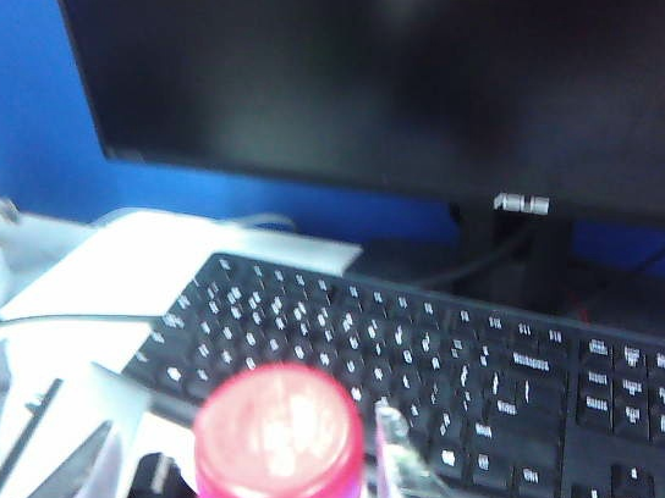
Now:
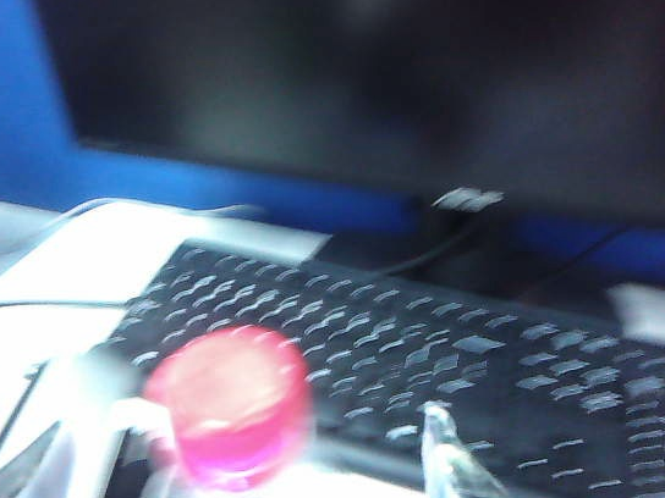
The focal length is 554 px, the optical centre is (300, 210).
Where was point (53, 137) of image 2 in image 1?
[81, 147]
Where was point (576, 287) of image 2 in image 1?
[630, 302]
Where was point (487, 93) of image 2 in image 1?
[538, 93]
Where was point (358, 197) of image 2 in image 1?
[392, 206]
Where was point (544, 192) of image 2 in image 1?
[601, 200]
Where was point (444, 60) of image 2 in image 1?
[490, 58]
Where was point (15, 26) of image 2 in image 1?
[43, 36]
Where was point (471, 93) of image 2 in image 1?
[520, 94]
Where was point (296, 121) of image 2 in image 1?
[329, 127]
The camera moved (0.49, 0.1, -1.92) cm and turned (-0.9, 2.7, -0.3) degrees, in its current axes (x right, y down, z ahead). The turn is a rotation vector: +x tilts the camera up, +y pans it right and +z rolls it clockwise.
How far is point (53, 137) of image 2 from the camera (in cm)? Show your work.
In image 1: (81, 147)
Lens distortion: small
Corrected for the turn = (81, 147) rotated by (0.9, -2.7, 0.3) degrees = (50, 136)
Disparity in x = 50 - 53 = -3 px, too small to triangulate
Estimated depth ≈ 61.2 cm
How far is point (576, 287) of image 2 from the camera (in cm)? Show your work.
In image 1: (630, 302)
Lens distortion: small
Corrected for the turn = (630, 302) rotated by (0.9, -2.7, 0.3) degrees = (594, 292)
Disparity in x = 594 - 576 = 18 px
Pixels from centre = 594 - 300 = 294 px
Depth = (focal length · move right - pixels from centre · move ahead) / disparity = (554 · 0.49 - 294 · (-1.92)) / 18 = (271.46 - (-564.48)) / 18 = 835.94 / 18 = 46.4 cm
